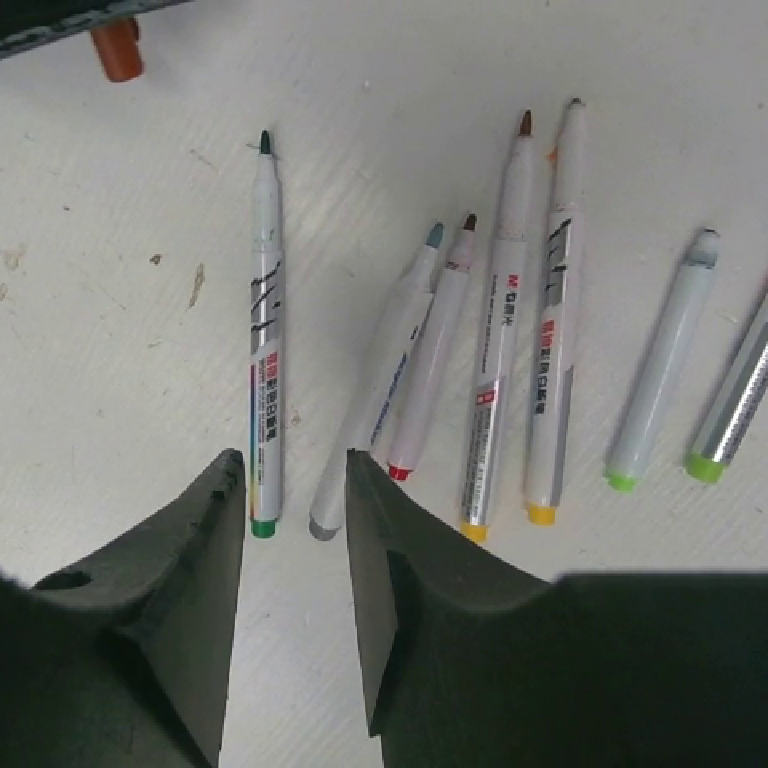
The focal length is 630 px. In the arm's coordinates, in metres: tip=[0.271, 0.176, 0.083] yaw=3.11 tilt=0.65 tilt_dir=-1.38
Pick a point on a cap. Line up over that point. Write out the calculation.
Cap: at (706, 471)
Going straight down, the gripper lands at: (329, 393)
Error right in the picture ≈ 0.118 m
Error up in the picture ≈ -0.017 m
Picture right, in the arm's axes = (cos(yaw), sin(yaw)) = (cos(3.11), sin(3.11)) = (-1.000, 0.032)
Picture up, in the arm's axes = (-sin(yaw), cos(yaw)) = (-0.032, -1.000)
Move = error right × picture right + error up × picture up = 0.118 × (-1.000, 0.032) + (-0.017) × (-0.032, -1.000) = (-0.117, 0.021) m
Goal = tip + move = (0.271, 0.176) + (-0.117, 0.021) = (0.154, 0.197) m
Length of the move = √((-0.117)² + 0.021²) = 0.119 m
Lined up before moving (within 0.02 m)? 0.119 ≥ 0.02, so no
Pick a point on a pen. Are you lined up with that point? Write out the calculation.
Pen: at (557, 348)
Going straight down, the gripper lands at: (329, 393)
Error right in the picture ≈ 0.070 m
Error up in the picture ≈ 0.019 m
Picture right, in the arm's axes = (cos(yaw), sin(yaw)) = (cos(3.11), sin(3.11)) = (-1.000, 0.032)
Picture up, in the arm's axes = (-sin(yaw), cos(yaw)) = (-0.032, -1.000)
Move = error right × picture right + error up × picture up = 0.070 × (-1.000, 0.032) + 0.019 × (-0.032, -1.000) = (-0.071, -0.017) m
Goal = tip + move = (0.271, 0.176) + (-0.071, -0.017) = (0.200, 0.159) m
Length of the move = √((-0.071)² + (-0.017)²) = 0.073 m
Lined up (within 0.02 m)? 0.073 ≥ 0.02, so no
